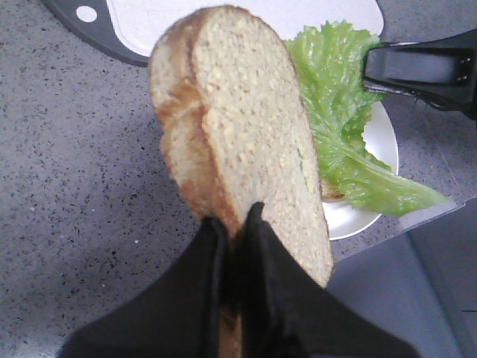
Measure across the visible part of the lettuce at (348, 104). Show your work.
Physical size: about 16.0 cm
Edge pixels: (317, 29), (395, 214)
Size in pixels = sqrt((395 - 317)^2 + (214 - 29)^2) = 201 px
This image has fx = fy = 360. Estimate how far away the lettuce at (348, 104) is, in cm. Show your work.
Distance from the camera = focal length * physical size / size in pixels = 360 * 16.0 / 201 = 28.7 cm
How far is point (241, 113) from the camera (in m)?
0.13
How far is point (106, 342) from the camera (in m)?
0.05
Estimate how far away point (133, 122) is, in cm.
28.6
